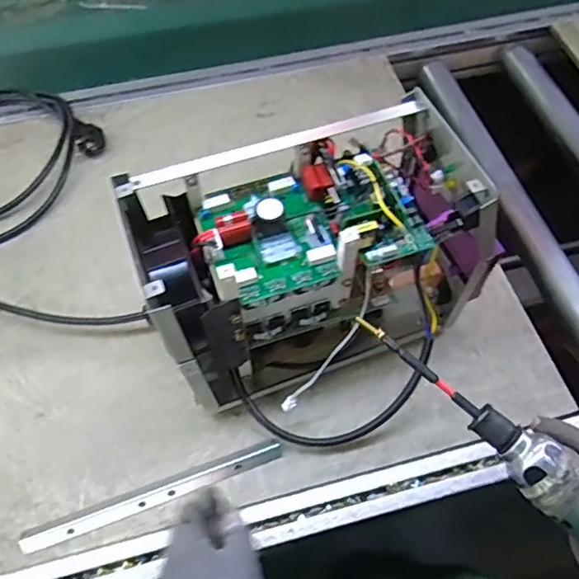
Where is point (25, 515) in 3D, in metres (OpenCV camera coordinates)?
(-0.256, 0.219, 0.526)

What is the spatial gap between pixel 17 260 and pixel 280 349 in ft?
1.187

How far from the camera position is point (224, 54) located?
1.038 metres

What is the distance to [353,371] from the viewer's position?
0.605 metres

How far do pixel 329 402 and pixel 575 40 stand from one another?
738 millimetres

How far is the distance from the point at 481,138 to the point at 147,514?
675mm

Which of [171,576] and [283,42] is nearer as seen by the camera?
[171,576]

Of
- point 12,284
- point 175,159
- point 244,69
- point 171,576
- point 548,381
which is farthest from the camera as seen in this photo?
point 244,69

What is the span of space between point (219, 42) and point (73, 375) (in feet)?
2.356

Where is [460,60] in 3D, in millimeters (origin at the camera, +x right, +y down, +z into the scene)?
(295, -395, 936)

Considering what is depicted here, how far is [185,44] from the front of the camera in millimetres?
1003

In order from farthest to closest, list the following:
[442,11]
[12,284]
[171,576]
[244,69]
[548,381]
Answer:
[442,11], [244,69], [12,284], [548,381], [171,576]

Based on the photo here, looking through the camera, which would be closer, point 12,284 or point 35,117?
point 12,284

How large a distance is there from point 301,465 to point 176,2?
839 mm

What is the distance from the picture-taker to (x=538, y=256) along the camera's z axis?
2.335ft

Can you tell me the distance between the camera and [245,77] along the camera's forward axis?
854 millimetres

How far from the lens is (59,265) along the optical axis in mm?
676

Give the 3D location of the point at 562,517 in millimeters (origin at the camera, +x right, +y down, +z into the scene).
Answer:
(167, 140, 332)

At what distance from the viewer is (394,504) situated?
1.741 feet

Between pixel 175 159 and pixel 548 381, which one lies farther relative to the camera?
pixel 175 159

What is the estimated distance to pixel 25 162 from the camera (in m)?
0.754

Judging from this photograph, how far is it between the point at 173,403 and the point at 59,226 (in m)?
0.297

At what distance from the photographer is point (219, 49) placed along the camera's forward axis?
3.387 ft
